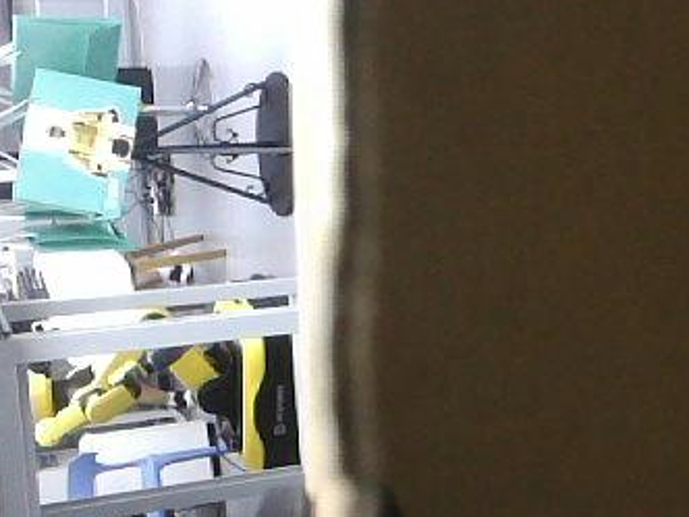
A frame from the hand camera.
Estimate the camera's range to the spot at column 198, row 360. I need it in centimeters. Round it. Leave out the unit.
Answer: 341
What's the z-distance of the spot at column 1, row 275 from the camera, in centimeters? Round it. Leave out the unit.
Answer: 304
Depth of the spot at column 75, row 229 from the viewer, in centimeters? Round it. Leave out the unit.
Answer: 309
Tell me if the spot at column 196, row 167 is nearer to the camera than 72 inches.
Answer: No
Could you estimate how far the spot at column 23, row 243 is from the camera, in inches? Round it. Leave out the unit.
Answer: 120
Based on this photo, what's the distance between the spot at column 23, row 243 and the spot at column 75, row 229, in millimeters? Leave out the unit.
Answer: 157
